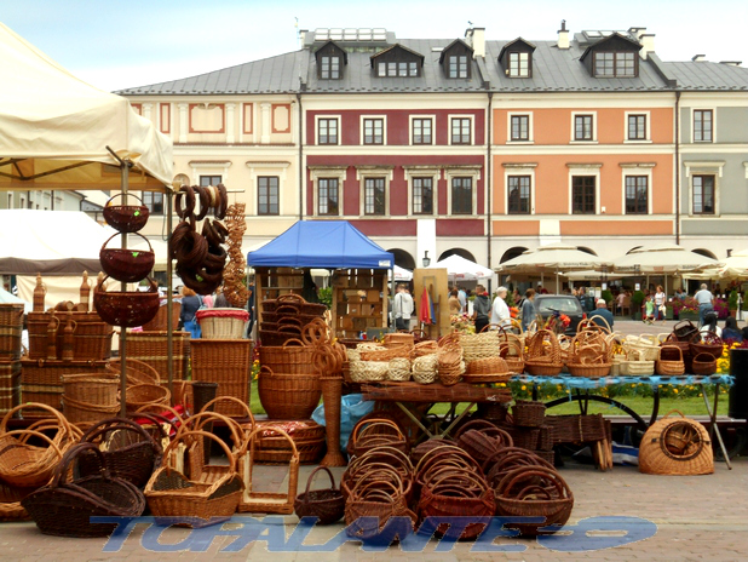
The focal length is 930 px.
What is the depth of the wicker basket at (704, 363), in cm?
886.7
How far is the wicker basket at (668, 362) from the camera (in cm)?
880.5
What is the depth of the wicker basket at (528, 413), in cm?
811.7
